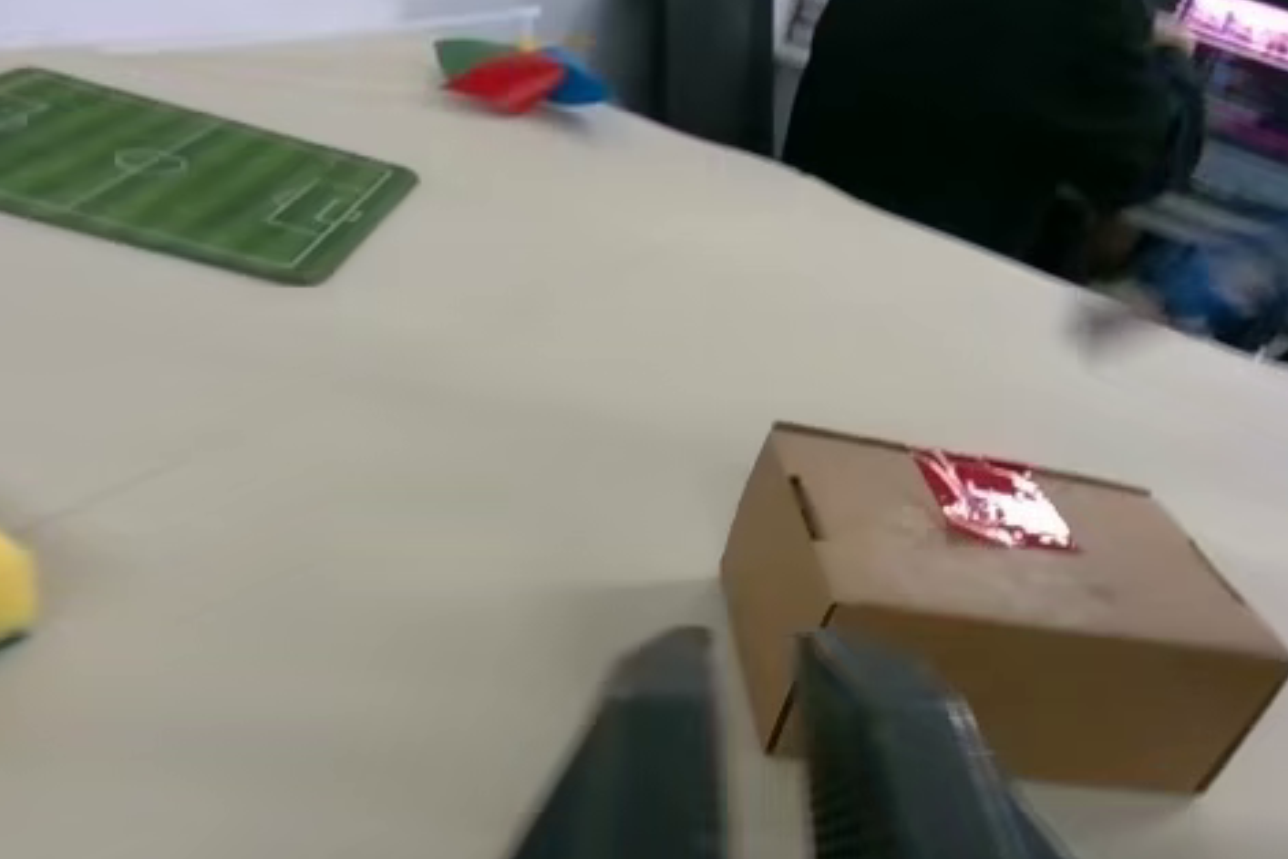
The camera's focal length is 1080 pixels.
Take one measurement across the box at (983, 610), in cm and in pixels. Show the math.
Actual size ≈ 15.5 cm
Endpoints: (721, 583), (1279, 641)
Size in the image = sqrt((1279 - 721)^2 + (641 - 583)^2) = 561 px
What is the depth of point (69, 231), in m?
0.411
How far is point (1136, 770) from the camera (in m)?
0.302
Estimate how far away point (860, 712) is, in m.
0.076
